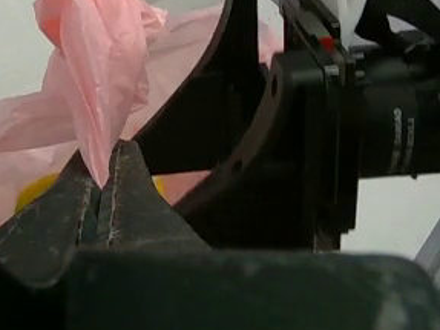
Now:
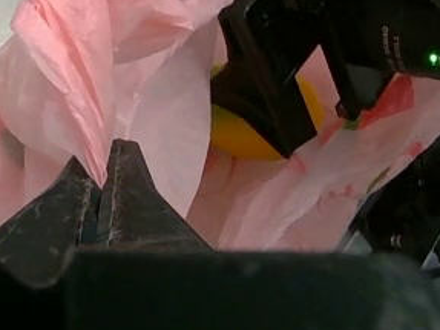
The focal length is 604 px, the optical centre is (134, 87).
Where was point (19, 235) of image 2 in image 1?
on the gripper
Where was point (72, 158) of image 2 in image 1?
on the gripper
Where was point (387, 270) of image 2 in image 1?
on the gripper
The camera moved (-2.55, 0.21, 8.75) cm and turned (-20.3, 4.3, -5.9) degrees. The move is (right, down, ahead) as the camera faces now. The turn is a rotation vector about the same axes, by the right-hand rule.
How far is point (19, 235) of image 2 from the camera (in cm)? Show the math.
In image 1: it moves with the camera, so can't triangulate
Depth: about 8.8 cm
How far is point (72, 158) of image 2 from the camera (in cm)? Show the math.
In image 1: it moves with the camera, so can't triangulate
Depth: about 13.0 cm
